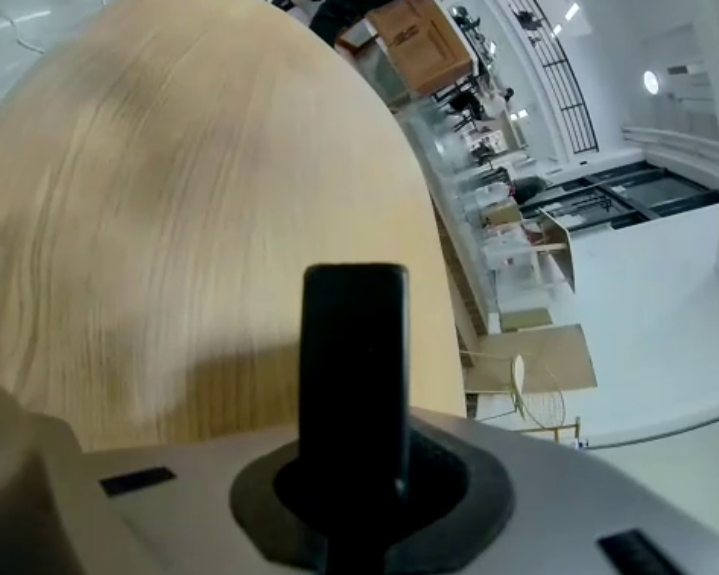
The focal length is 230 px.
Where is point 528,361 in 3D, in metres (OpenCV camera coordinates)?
(1.364, 0.610, 1.541)

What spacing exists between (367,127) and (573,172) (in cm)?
685.0

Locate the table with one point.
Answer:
(161, 171)

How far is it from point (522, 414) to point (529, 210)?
466.5 centimetres

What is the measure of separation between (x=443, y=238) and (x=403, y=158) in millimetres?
1238

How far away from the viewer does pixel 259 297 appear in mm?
145

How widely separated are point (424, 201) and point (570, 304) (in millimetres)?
2267

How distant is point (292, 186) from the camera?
7.29 inches

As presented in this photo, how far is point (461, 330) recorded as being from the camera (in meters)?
1.575

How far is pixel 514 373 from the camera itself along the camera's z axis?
1.144 m

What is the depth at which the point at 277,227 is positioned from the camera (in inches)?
6.55

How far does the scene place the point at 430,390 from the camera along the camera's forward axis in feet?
0.950

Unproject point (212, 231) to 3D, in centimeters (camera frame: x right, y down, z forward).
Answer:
(-9.2, -3.4, 12.9)

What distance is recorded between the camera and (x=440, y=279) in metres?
0.404

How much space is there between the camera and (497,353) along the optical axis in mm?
1767

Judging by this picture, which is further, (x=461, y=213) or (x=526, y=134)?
(x=526, y=134)

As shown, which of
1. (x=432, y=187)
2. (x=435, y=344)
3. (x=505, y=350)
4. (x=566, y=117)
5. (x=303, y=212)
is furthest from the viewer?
(x=566, y=117)

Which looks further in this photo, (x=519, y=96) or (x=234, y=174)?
(x=519, y=96)
